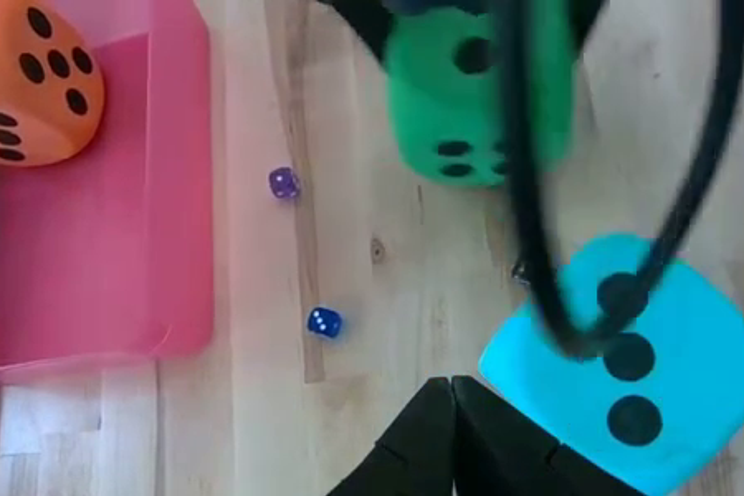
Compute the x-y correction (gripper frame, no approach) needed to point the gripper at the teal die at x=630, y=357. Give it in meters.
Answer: To center the teal die at x=630, y=357 on the tool axis, the gripper moves 0.067 m to the right and 0.024 m down.
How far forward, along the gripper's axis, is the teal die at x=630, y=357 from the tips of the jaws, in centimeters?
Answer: I'd say 6.8 cm.
